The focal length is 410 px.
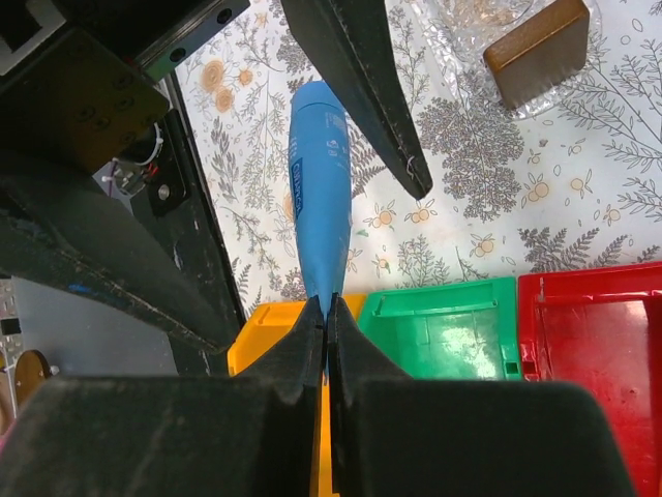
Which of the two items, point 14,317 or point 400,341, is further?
point 14,317

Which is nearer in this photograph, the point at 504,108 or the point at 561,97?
the point at 561,97

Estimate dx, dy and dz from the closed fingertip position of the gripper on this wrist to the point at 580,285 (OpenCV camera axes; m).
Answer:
(0.167, 0.002, 0.118)

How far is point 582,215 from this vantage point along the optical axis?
30.2 centimetres

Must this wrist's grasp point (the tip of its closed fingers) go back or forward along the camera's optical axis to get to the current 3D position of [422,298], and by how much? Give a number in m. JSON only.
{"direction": "forward", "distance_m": 0.173}

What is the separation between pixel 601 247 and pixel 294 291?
10.88 inches

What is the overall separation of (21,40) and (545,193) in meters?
0.326

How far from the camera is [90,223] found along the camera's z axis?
0.111 metres

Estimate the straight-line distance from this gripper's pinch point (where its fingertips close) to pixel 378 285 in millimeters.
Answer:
239

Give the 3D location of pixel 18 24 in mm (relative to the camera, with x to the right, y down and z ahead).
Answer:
(-76, -55, 97)

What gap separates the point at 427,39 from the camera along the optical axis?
1.199 feet

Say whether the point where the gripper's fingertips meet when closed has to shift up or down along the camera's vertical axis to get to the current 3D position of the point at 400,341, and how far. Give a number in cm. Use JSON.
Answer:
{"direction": "down", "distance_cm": 6.0}

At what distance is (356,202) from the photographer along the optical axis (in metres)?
0.397

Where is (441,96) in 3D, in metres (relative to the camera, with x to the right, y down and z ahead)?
(0.097, -0.138, 0.358)

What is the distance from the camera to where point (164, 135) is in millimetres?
533

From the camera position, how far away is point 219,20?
13.3 centimetres

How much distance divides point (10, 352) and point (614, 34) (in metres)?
0.983

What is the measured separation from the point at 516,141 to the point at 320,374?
310 mm

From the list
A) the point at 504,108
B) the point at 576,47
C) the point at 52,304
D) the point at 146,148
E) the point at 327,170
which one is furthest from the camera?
the point at 52,304

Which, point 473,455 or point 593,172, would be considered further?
point 593,172

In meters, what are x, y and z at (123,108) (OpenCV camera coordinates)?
(-0.066, -0.046, 0.128)

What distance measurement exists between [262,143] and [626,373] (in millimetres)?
394

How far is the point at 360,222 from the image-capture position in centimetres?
39.4

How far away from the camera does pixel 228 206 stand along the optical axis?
48.1 cm

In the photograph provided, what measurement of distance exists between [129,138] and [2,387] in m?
0.855

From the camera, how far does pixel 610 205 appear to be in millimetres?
294

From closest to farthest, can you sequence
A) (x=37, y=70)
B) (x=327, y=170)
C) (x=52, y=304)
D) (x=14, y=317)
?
(x=37, y=70)
(x=327, y=170)
(x=52, y=304)
(x=14, y=317)
